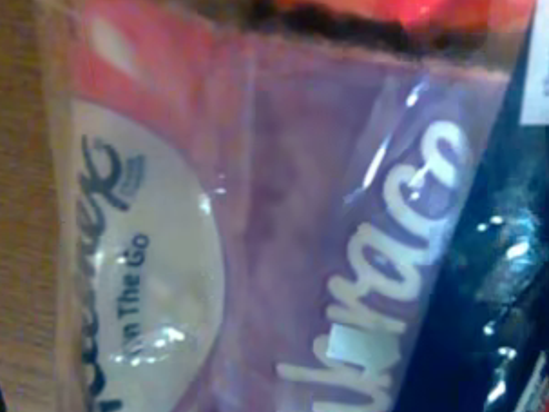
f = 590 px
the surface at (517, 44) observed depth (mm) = 50
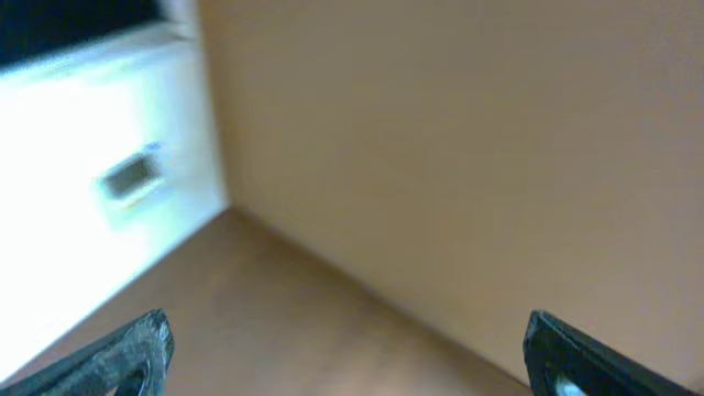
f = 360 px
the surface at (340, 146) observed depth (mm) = 543
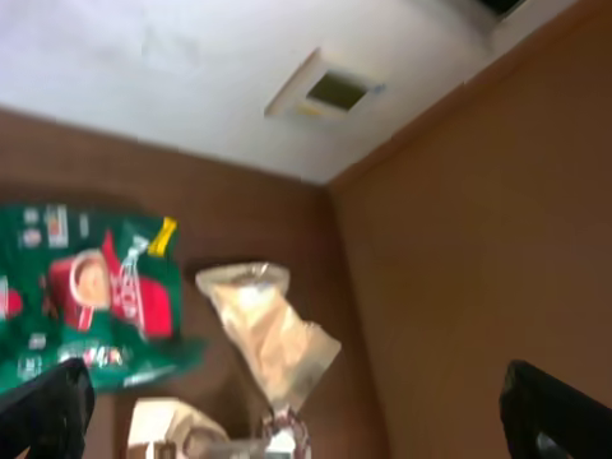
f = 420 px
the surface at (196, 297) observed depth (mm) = 558
